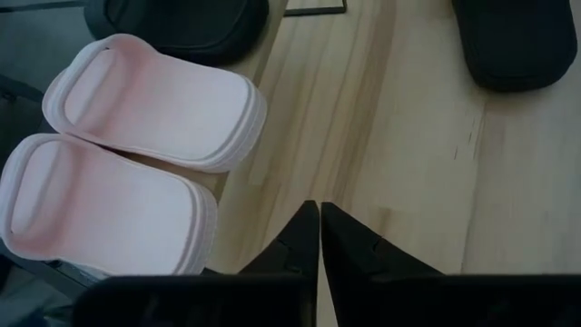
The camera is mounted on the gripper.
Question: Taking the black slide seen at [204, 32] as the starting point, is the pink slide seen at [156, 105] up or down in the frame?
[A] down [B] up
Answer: [A]

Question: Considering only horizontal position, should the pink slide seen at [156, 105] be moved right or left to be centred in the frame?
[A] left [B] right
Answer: [B]

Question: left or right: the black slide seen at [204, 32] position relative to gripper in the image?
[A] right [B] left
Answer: [B]

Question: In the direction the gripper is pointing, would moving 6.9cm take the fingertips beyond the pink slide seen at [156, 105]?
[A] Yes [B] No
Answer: [B]

